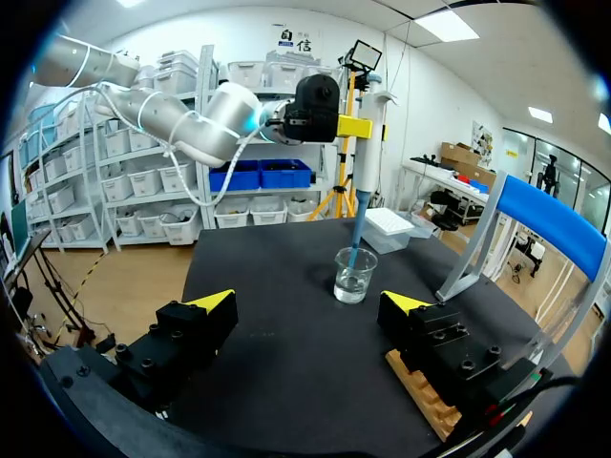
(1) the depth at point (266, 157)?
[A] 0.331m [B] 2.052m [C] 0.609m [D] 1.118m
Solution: B
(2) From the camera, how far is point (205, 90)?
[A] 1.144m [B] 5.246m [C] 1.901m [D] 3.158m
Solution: A
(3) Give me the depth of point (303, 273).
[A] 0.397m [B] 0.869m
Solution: A
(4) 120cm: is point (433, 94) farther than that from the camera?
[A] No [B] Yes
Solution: B
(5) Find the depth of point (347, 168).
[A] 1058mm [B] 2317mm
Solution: B
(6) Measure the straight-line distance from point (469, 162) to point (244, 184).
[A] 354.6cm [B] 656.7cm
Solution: A
